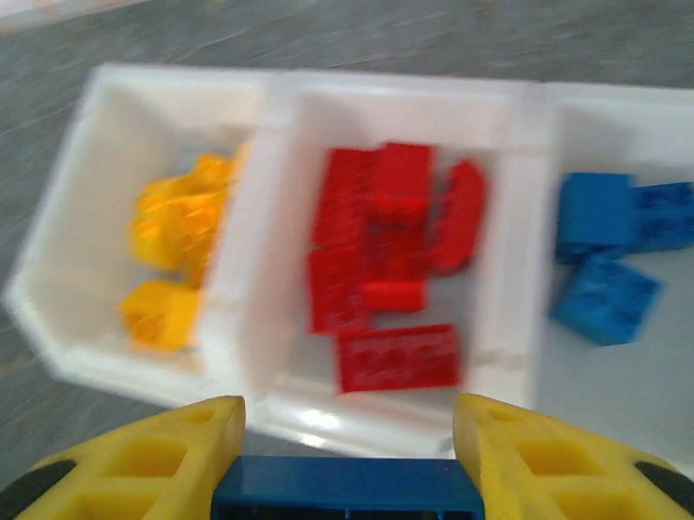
(1) If a sideways scanning beam hits the red lego at pixel (x=418, y=356) after the small blue studded plastic brick at pixel (x=605, y=303), is it travelling toward the right or left?
Solution: Left
(2) In a mirrored copy of the camera image, which side of the blue lego at pixel (x=596, y=219) would the red lego at pixel (x=418, y=356) appear on: right or left?
Solution: Right
(3) Sorting detections by x ascending, would the small blue studded plastic brick at pixel (x=605, y=303) come after or before an object sitting exactly at the image centre?
Solution: After
(4) Between the blue lego at pixel (x=596, y=219) and the image centre, which has the smaller pixel x-coordinate, the object or the centre?
Solution: The centre
